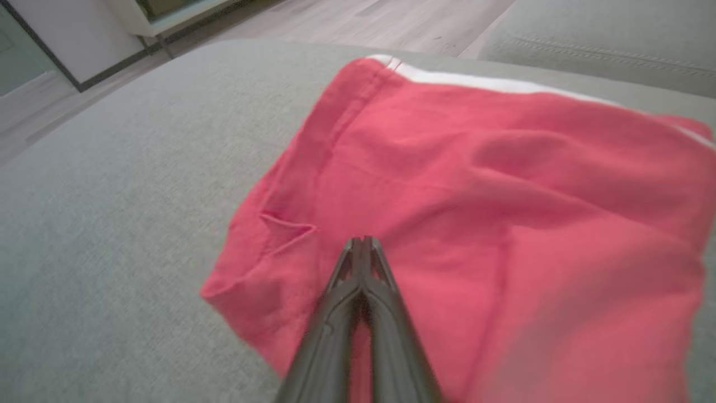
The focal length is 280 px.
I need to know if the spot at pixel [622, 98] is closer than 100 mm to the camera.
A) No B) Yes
A
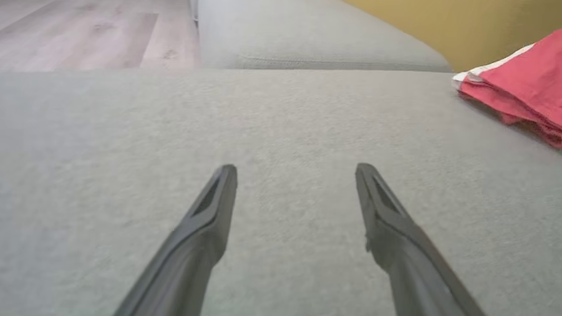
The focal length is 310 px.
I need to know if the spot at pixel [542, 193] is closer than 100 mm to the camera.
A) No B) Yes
A
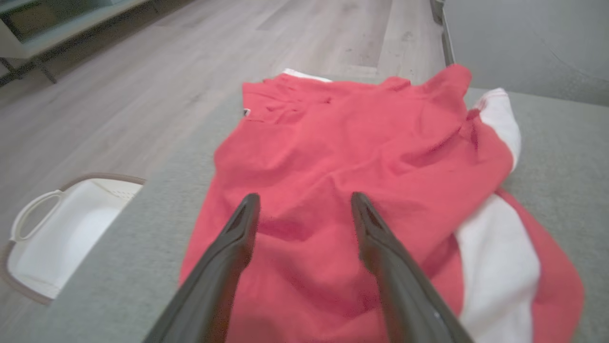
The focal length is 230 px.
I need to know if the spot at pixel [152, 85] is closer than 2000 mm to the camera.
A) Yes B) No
A
